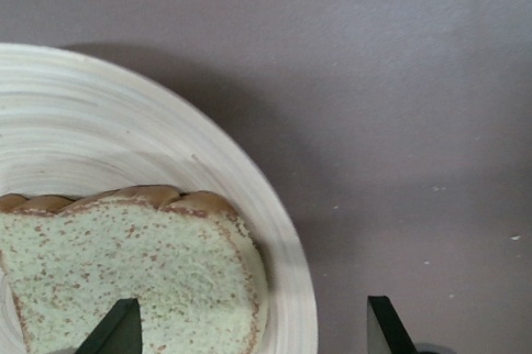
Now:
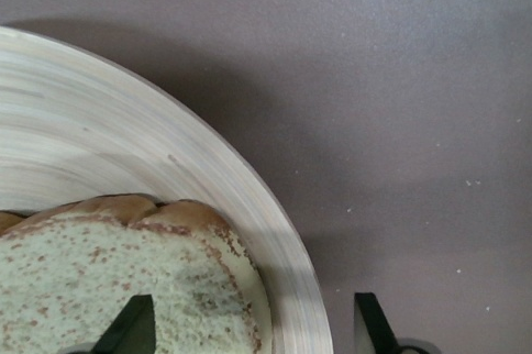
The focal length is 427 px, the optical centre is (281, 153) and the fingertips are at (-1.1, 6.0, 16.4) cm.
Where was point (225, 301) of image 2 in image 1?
[232, 272]
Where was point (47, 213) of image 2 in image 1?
[94, 197]
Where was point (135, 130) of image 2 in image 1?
[167, 134]
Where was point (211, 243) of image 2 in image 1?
[223, 224]
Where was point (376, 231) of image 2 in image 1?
[358, 226]
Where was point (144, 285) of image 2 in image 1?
[168, 257]
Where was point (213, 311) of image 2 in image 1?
[222, 280]
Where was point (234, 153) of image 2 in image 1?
[244, 155]
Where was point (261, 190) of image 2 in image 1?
[264, 185]
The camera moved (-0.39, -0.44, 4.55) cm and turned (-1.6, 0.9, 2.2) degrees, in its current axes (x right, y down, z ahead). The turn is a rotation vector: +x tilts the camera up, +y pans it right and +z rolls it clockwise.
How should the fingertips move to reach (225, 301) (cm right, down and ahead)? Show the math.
In image 1: (232, 272)
Lens distortion: small
Without the rotation = (232, 272) rotated by (1.6, -0.9, -2.2) degrees = (230, 261)
Parallax in y = 261 - 301 = -40 px
Pixels from centre = 261 - 153 = 108 px
Depth = (focal length × move down - pixels from centre × move ahead) / parallax = (427 × (-0.44) - 108 × 4.55) / (-40) = (-187.88 - 491.4) / (-40) = -679.28 / (-40) = 17.0 cm
Right of the camera = (x - centre x) × depth / focal length = (225 - 281) × 17.0 / 427 = -2.2 cm
Down from the camera = (y - centre y) × depth / focal length = (301 - 153) × 17.0 / 427 = 5.9 cm
Offset = (right, down, depth) - fingertips = (-2.2, 5.9, 17.0) - (-1.1, 6.0, 16.4) = (-1.1, -0.1, 0.6) cm
Between the fingers? maybe
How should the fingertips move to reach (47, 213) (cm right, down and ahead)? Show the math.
In image 1: (94, 197)
Lens distortion: small
Without the rotation = (94, 197) rotated by (1.6, -0.9, -2.2) degrees = (88, 193)
Parallax in x = 88 - 47 = 41 px
Pixels from centre = 88 - 281 = -193 px
Depth = (focal length × move right - pixels from centre × move ahead) / parallax = (427 × (-0.39) - (-193) × 4.55) / 41 = (-166.53 - (-878.15)) / 41 = 711.62 / 41 = 17.4 cm
Right of the camera = (x - centre x) × depth / focal length = (47 - 281) × 17.4 / 427 = -9.5 cm
Down from the camera = (y - centre y) × depth / focal length = (213 - 153) × 17.4 / 427 = 2.4 cm
Offset = (right, down, depth) - fingertips = (-9.5, 2.4, 17.4) - (-1.1, 6.0, 16.4) = (-8.4, -3.6, 1.0) cm
Between the fingers? no
